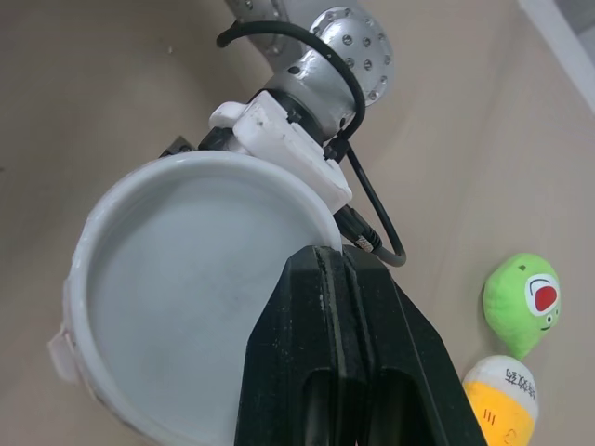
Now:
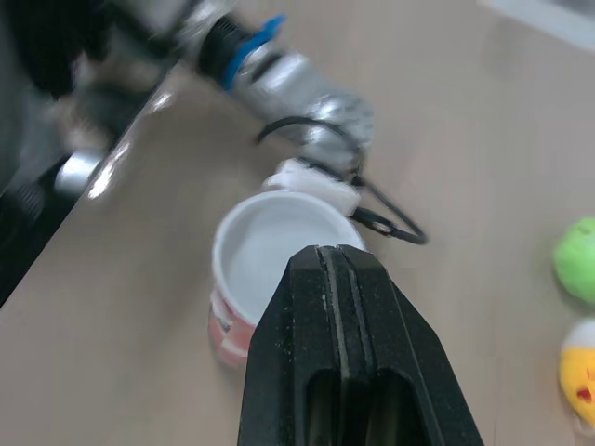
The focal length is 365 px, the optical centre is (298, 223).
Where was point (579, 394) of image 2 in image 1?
hidden
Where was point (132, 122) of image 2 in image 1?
out of view
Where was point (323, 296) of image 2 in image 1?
on the gripper
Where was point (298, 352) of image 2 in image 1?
on the gripper
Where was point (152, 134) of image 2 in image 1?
out of view
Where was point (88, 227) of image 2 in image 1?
out of view
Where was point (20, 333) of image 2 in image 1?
out of view
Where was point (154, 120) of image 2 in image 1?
out of view
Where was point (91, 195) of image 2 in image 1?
out of view
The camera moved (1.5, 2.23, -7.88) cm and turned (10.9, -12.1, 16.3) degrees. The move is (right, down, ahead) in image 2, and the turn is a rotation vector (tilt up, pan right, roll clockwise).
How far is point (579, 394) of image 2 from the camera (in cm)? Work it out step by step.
Match in image 1: hidden, so can't triangulate
Depth by eye ≈ 30.3 cm
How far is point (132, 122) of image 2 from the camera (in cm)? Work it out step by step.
Match in image 1: out of view, so can't triangulate
Depth by eye ≈ 35.2 cm
